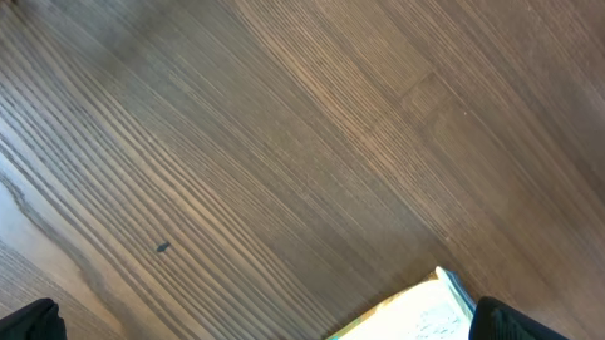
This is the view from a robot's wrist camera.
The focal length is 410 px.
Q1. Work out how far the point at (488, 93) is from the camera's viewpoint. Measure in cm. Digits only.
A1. 40.3

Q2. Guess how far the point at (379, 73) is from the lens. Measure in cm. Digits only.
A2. 37.6

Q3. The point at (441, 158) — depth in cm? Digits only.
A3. 39.9

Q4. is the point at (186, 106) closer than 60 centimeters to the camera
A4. Yes

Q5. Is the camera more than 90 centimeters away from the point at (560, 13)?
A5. No

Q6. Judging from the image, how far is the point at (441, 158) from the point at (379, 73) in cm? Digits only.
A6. 10.1

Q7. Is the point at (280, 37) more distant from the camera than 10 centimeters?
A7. Yes

